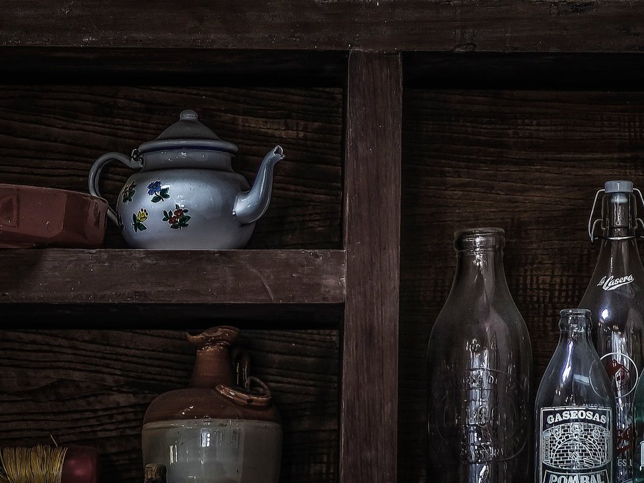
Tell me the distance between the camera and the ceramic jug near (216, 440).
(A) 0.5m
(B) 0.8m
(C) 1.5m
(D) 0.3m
C
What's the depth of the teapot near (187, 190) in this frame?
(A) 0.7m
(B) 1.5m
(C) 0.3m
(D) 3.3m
B
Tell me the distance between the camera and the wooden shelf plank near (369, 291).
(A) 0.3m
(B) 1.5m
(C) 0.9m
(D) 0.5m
B
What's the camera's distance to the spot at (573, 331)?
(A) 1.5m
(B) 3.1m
A
